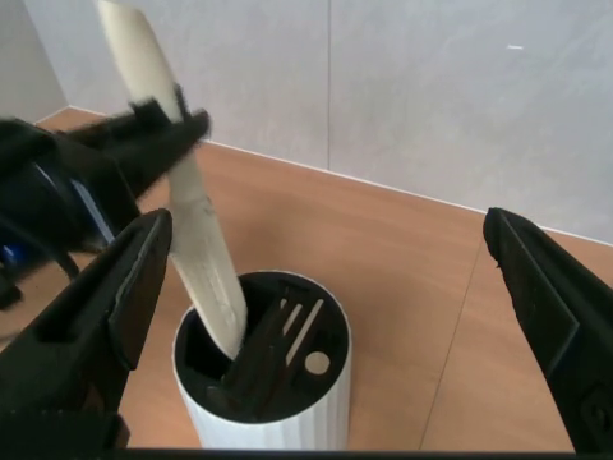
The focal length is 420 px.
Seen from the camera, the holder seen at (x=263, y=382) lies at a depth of 32.2 centimeters.
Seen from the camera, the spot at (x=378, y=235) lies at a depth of 75.0 centimeters.
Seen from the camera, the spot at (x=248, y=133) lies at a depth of 89.8 centimeters.
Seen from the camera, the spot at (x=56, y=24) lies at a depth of 97.0 centimeters.
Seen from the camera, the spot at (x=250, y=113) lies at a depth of 85.8 centimeters.
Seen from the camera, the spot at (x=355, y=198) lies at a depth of 82.1 centimeters.
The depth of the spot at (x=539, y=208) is 69.5 centimeters.
